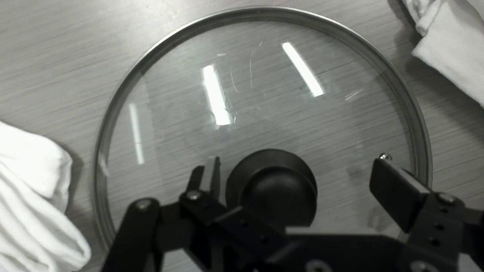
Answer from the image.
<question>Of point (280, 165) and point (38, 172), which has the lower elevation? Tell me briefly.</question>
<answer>Point (38, 172) is lower.</answer>
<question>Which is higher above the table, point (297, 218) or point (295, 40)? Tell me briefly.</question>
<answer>It's point (297, 218).</answer>
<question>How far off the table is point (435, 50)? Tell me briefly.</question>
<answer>Its height is 22 mm.</answer>
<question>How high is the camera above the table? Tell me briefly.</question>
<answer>It's 207 mm up.</answer>
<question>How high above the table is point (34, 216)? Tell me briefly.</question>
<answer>Its height is 29 mm.</answer>
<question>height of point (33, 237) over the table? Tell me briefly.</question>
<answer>Its height is 35 mm.</answer>
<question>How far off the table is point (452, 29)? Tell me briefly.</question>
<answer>It's 20 mm up.</answer>
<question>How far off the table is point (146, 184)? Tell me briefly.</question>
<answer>Its height is 0 mm.</answer>
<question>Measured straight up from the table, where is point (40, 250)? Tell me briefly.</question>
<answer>Its height is 38 mm.</answer>
